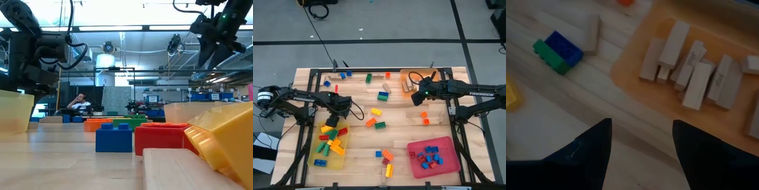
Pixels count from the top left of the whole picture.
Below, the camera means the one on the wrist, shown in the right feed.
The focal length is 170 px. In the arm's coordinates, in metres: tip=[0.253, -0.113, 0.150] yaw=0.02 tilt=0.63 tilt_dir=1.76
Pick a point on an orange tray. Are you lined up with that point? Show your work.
Orange tray: at (732, 32)
Where the gripper would land, going straight down: (648, 134)
Error right in the image ≈ 0.145 m
Error up in the image ≈ 0.165 m
Image right, in the arm's axes = (cos(yaw), sin(yaw)) = (cos(0.02), sin(0.02)) = (1.000, 0.020)
Image up, in the arm's axes = (-sin(yaw), cos(yaw)) = (-0.020, 1.000)
Move = error right × image right + error up × image up = 0.145 × (1.000, 0.020) + 0.165 × (-0.020, 1.000) = (0.142, 0.168) m
Target = tip + move = (0.253, -0.113) + (0.142, 0.168) = (0.395, 0.055) m
Length of the move = √(0.142² + 0.168²) = 0.220 m
Lined up (within 0.02 m)? 0.220 ≥ 0.02, so no
